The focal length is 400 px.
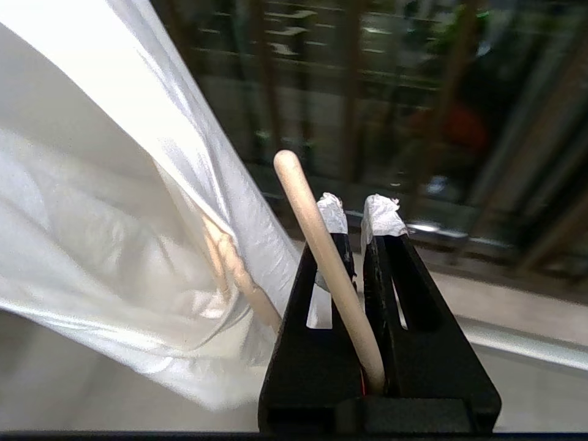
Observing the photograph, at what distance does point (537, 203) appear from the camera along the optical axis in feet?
2.260

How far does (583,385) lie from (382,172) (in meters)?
0.821

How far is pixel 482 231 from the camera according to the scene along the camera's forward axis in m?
0.788

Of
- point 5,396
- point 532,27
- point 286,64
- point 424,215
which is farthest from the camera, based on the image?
point 5,396

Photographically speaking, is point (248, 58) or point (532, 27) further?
point (248, 58)

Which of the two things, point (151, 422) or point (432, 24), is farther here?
point (151, 422)

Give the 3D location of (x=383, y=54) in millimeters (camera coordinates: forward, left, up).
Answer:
(524, -120, 224)

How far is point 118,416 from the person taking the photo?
3.660 ft

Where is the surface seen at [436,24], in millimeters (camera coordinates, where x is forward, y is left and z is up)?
(464, -172, 237)

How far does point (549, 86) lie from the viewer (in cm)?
48.0

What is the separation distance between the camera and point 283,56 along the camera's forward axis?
582 millimetres

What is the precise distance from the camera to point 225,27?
56.9cm

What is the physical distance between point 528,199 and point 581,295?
0.999 ft

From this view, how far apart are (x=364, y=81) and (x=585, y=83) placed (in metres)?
0.284

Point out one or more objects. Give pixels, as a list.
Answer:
- pale rod [324,264]

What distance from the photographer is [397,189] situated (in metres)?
0.780

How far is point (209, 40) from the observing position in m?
0.598

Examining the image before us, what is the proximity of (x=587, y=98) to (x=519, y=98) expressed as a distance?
0.082 meters
